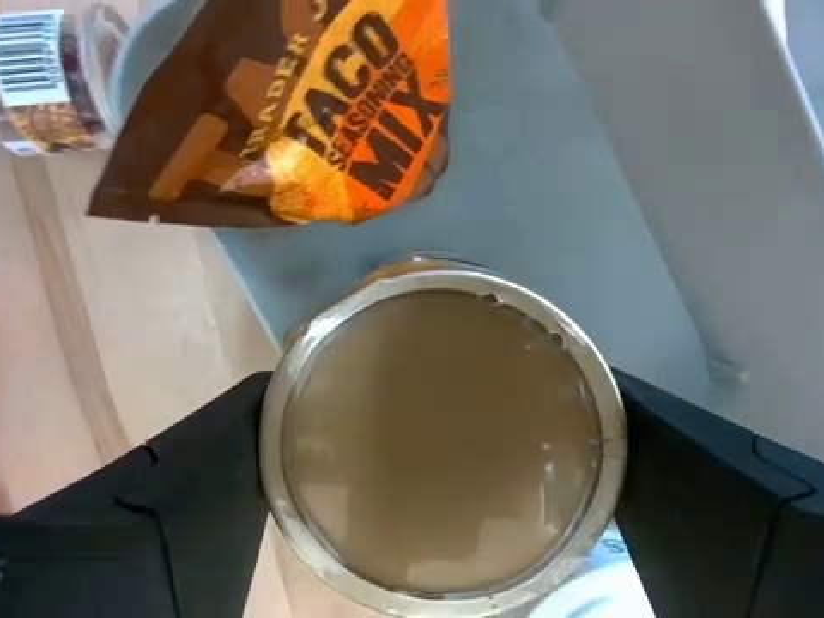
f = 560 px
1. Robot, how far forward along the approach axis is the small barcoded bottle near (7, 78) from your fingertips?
6.8 cm
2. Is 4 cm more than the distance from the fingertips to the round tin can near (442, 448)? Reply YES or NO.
YES
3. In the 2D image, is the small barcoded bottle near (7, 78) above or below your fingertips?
above
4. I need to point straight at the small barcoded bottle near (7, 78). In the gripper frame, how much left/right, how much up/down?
left by 11.6 cm, up by 6.1 cm
